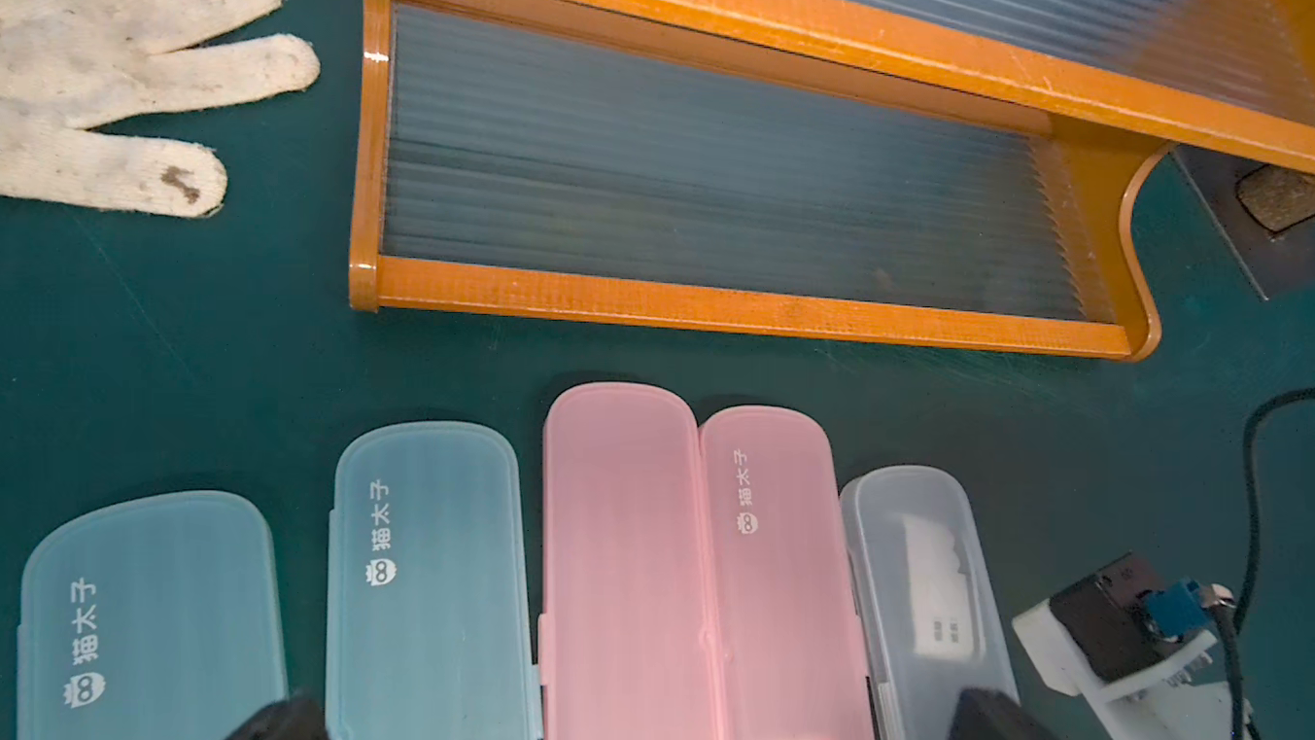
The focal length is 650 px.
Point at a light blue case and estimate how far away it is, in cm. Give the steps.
Location: (433, 682)
Endpoints: (327, 646), (529, 646)
Size in pixels = 529 - 327 = 202 px
Physical size ≈ 7.4 cm
Distance = focal length · physical size / size in pixels = 650 · 7.4 / 202 = 23.8 cm
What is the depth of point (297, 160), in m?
0.310
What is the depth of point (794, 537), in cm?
31.5
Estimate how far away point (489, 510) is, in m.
0.272
